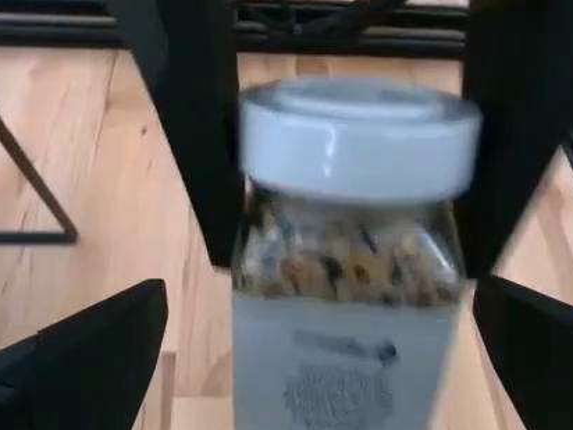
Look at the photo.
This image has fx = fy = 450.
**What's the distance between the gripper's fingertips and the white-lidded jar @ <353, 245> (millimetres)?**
The gap is 37 millimetres.

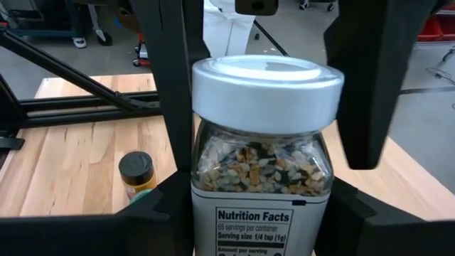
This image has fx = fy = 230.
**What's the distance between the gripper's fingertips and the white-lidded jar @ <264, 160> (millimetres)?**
The gap is 47 millimetres.

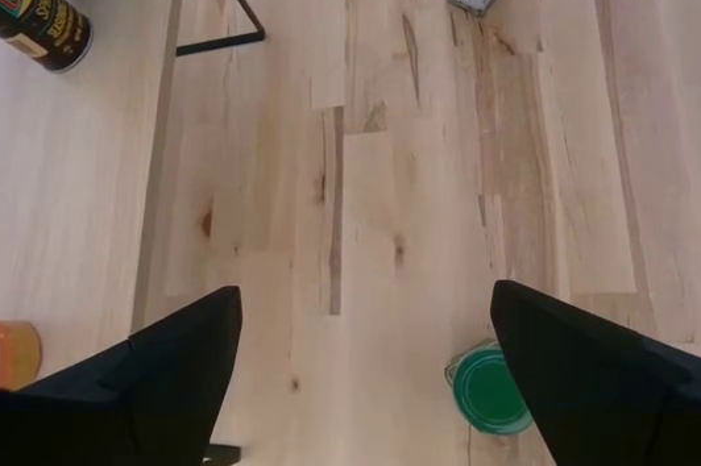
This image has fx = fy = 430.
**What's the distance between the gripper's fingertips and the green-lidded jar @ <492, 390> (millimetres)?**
The gap is 151 millimetres.

